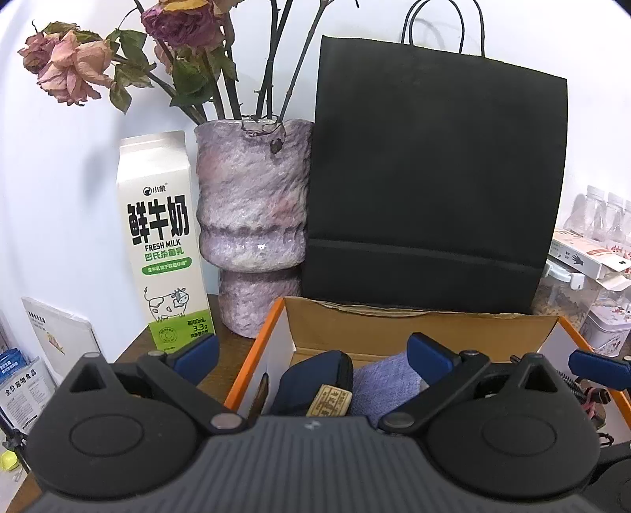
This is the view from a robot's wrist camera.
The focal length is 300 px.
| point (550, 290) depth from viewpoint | 25 cm |
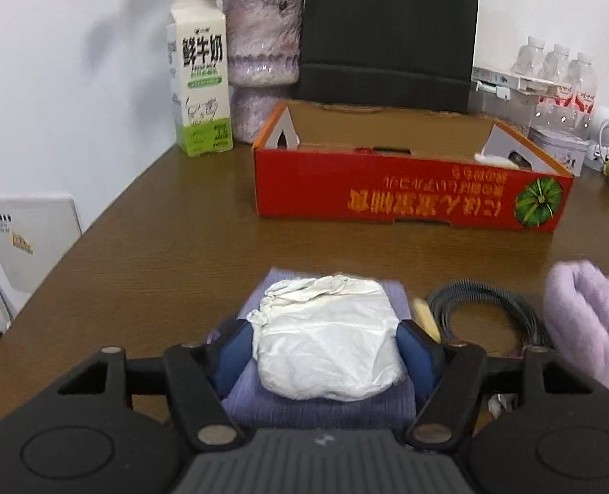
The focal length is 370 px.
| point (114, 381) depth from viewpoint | 8 cm |
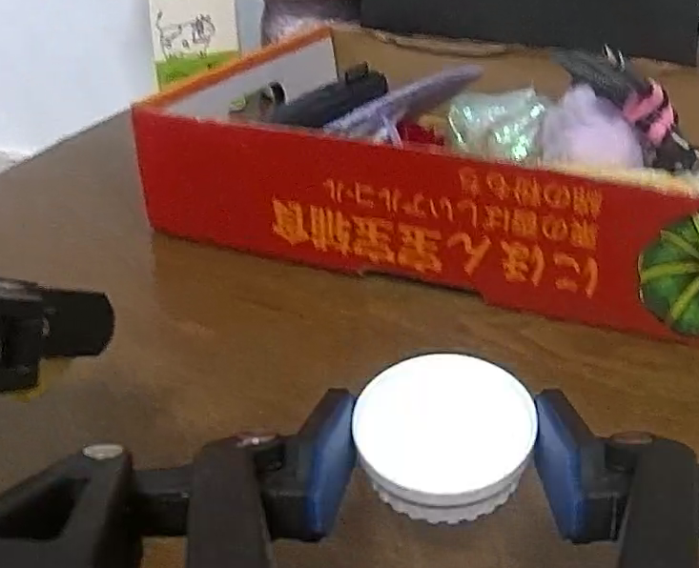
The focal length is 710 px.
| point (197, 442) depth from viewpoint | 25 cm |
